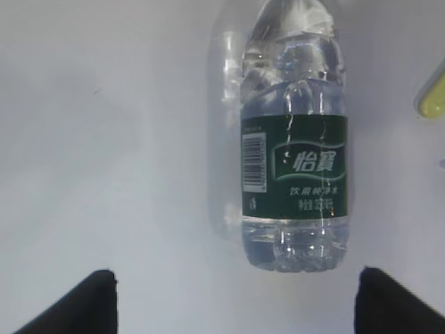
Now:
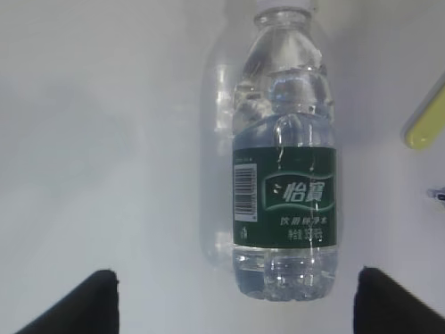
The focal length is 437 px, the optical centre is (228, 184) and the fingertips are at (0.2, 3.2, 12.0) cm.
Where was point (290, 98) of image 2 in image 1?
[300, 64]
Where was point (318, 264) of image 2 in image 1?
[329, 235]
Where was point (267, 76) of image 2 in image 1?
[276, 42]
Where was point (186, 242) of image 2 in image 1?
[195, 214]
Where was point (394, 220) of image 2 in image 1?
[406, 191]
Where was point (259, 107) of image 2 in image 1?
[268, 75]
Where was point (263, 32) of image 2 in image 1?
out of view
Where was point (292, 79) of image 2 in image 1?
[301, 45]
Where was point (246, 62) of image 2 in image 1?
[254, 28]
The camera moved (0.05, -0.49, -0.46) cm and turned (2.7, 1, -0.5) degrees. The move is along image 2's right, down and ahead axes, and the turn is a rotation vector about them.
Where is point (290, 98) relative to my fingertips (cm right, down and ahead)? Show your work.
Match in image 1: (300, 64)
Lens distortion: small
Without the rotation = (300, 64) rotated by (-2.7, -1, 0.5) degrees = (292, 87)
Shift in y = 87 − 98 = -11 px
Pixels from centre = 87 − 184 = -97 px
Depth = (focal length × move down − pixels from centre × move ahead) ÷ shift = (437 × (-0.49) − (-97) × (-0.46)) ÷ (-11) = (-214.13 − 44.62) ÷ (-11) = -258.75 ÷ (-11) = 23.5 cm
Right of the camera = (x − centre x) × depth ÷ focal length = (290 − 228) × 23.5 ÷ 437 = 3.3 cm
Down from the camera = (y − centre y) × depth ÷ focal length = (98 − 184) × 23.5 ÷ 437 = -4.6 cm
From the fingertips = (right, down, depth) − fingertips = (3.3, -4.6, 23.5) − (0.2, 3.2, 12.0) = (3.1, -7.8, 11.5) cm
Would the fingertips close on that exact spot? no
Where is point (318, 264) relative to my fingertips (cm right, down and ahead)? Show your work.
Match in image 1: (329, 235)
Lens distortion: small
Without the rotation = (329, 235) rotated by (-2.7, -1, 0.5) degrees = (321, 257)
Shift in y = 257 − 264 = -7 px, too small to triangulate
Depth by eye ≈ 23.4 cm
Right of the camera = (x − centre x) × depth ÷ focal length = (318 − 228) × 23.4 ÷ 437 = 4.8 cm
Down from the camera = (y − centre y) × depth ÷ focal length = (264 − 184) × 23.4 ÷ 437 = 4.3 cm
From the fingertips = (right, down, depth) − fingertips = (4.8, 4.3, 23.4) − (0.2, 3.2, 12.0) = (4.6, 1.1, 11.4) cm
Would the fingertips close on that exact spot? no
